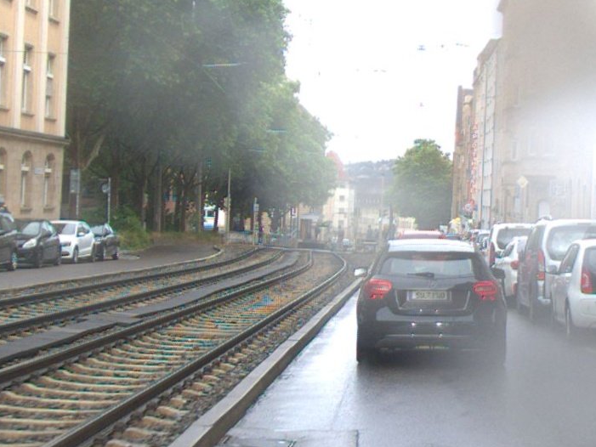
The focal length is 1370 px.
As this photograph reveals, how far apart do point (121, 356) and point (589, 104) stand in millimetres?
40131

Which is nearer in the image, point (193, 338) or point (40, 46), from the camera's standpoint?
point (193, 338)

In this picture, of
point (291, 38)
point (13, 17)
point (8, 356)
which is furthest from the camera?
point (291, 38)

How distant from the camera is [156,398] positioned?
1212 cm

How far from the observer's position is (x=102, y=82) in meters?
71.4

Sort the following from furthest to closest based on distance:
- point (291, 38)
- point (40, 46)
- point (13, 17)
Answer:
point (291, 38) > point (40, 46) > point (13, 17)

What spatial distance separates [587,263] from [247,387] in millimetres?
8504

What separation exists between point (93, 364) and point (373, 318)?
10.4 ft

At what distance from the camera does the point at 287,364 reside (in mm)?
15154

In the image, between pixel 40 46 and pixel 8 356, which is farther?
pixel 40 46

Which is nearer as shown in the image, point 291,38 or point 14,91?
point 14,91

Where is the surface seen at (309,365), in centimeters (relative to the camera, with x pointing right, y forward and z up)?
(13, 1542, -151)

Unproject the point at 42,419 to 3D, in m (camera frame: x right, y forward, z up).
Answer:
(-2.05, 11.40, -1.51)

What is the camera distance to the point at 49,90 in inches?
2466

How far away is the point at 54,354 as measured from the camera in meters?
14.6

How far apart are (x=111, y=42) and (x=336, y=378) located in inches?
2428

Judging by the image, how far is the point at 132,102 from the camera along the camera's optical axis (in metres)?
74.9

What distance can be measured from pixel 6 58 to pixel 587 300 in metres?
40.7

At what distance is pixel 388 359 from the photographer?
15.6m

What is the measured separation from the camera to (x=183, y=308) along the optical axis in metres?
26.0

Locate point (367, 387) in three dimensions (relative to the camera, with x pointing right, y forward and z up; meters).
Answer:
(0.68, 13.40, -1.52)

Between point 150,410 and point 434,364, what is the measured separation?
4.80m

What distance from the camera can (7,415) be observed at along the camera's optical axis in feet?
37.7
